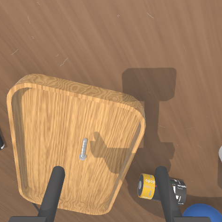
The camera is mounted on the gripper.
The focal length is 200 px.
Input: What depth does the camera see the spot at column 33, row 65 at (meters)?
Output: The spot at column 33, row 65 sits about 0.201 meters away.
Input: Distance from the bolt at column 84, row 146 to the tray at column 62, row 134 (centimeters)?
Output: About 3.2 centimeters apart.
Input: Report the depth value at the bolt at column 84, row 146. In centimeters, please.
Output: 25.3 centimeters.
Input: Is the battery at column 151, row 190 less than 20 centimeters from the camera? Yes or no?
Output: No
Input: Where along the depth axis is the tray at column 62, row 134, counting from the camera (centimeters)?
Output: Its depth is about 25.3 centimeters.
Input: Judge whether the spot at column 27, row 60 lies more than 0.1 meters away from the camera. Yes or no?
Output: Yes
